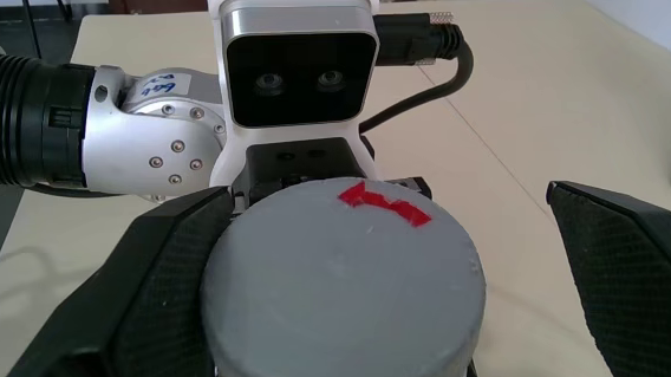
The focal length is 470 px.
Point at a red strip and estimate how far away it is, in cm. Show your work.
Location: (356, 196)
Endpoints: (348, 189), (423, 224)
Size in pixels = √((423 − 348)² + (224 − 189)²) = 83 px
Actual size ≈ 1.7 cm
Distance from the camera = focal length × actual size ÷ size in pixels = 470 × 1.7 ÷ 83 = 9.6 cm
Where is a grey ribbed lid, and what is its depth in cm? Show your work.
Location: (343, 311)
Endpoints: (202, 306), (483, 306)
Size in pixels = 483 − 202 = 281 px
Actual size ≈ 4.5 cm
Distance from the camera = focal length × actual size ÷ size in pixels = 470 × 4.5 ÷ 281 = 7.5 cm
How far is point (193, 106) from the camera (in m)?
0.20
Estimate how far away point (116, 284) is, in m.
0.06
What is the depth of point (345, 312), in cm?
7.1
